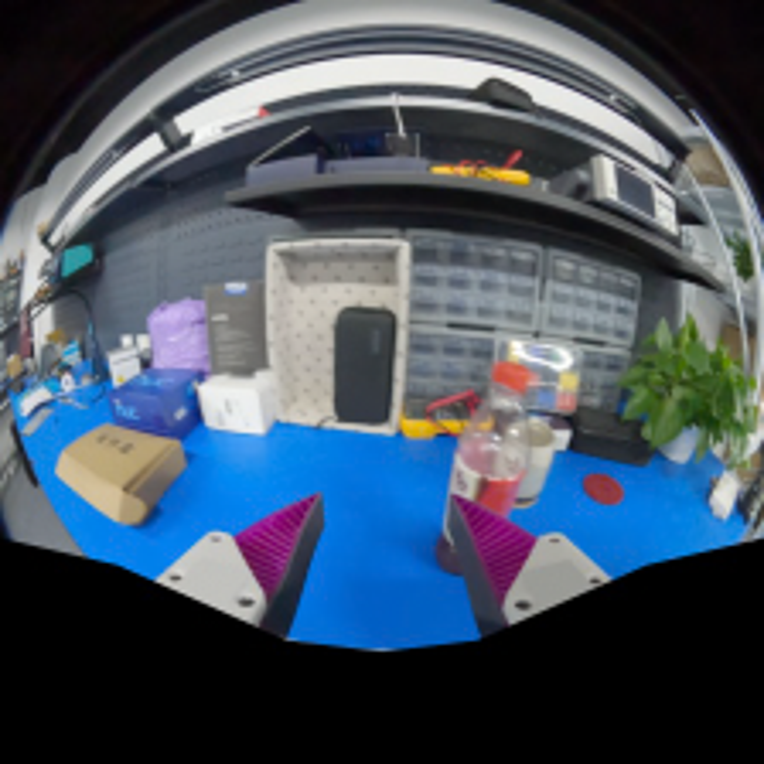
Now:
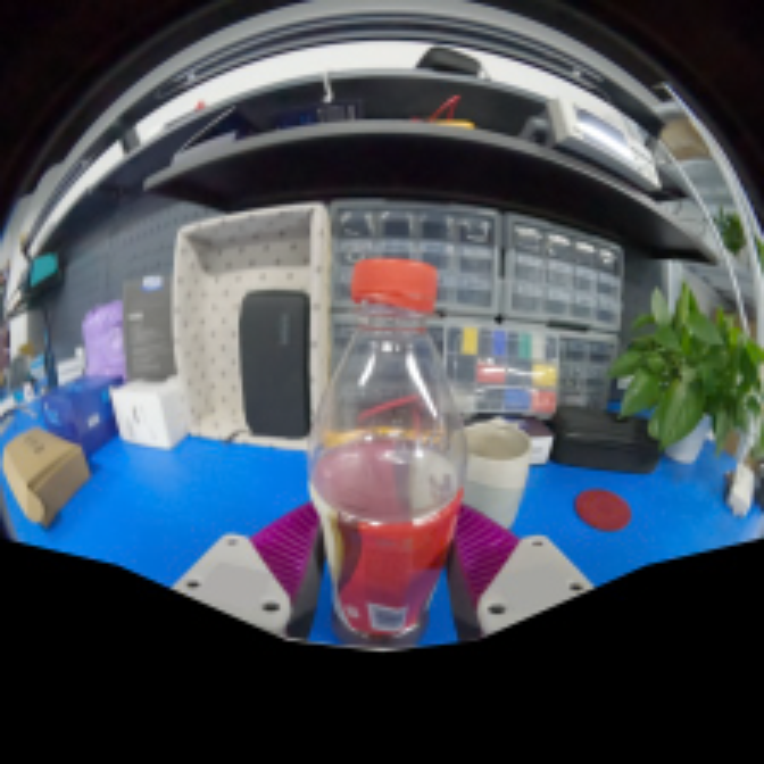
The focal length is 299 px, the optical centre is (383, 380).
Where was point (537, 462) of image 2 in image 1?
[558, 448]
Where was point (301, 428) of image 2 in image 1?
[382, 416]
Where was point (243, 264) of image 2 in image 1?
[329, 278]
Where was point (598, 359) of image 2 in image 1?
[612, 369]
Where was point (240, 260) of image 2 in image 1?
[326, 275]
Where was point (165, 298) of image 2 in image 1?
[252, 303]
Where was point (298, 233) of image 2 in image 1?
[380, 257]
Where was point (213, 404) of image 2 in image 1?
[295, 394]
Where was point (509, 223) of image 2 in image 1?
[550, 256]
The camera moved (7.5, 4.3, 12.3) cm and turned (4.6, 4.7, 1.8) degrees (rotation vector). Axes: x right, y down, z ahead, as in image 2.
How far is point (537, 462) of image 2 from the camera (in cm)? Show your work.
In image 1: (558, 448)
Lens distortion: too large to triangulate
Depth ≈ 38.0 cm
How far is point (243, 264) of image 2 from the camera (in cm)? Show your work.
In image 1: (329, 278)
Lens distortion: too large to triangulate
Depth ≈ 42.4 cm
